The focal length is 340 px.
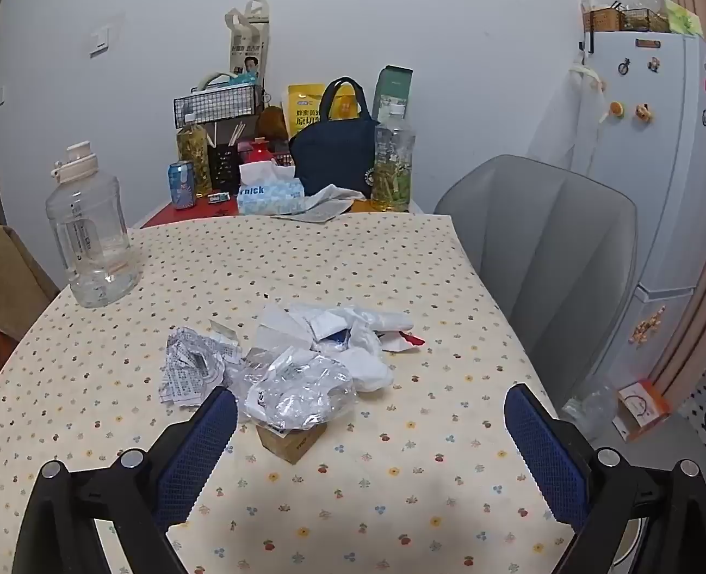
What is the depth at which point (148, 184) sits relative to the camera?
100.9 cm

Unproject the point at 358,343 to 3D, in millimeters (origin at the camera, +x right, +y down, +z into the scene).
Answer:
(5, 47, 281)

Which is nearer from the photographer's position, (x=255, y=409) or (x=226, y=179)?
(x=255, y=409)

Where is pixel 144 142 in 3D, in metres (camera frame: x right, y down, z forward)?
(-0.737, -0.508, 0.931)

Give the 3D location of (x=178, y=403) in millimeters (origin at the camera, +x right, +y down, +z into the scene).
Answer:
(-150, 98, 246)

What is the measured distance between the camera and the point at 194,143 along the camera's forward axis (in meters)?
0.75

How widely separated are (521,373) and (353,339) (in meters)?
0.18

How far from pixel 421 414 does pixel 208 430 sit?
0.22 meters

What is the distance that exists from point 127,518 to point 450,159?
1.21m

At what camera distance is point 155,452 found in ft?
0.22

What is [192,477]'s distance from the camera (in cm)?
7.2

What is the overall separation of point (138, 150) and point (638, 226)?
1705 mm

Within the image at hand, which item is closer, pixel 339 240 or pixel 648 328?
pixel 339 240

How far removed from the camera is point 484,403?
275mm

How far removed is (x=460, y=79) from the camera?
925mm

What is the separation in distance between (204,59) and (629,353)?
1778mm

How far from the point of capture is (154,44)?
752 millimetres

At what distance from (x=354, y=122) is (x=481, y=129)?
56.7 cm

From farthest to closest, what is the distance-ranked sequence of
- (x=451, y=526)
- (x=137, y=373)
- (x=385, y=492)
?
(x=137, y=373)
(x=385, y=492)
(x=451, y=526)

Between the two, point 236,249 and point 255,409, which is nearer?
point 255,409

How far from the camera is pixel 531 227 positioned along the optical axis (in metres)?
0.65

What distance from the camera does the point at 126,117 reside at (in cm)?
87.1

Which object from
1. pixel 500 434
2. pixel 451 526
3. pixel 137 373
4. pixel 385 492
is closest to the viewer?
pixel 451 526
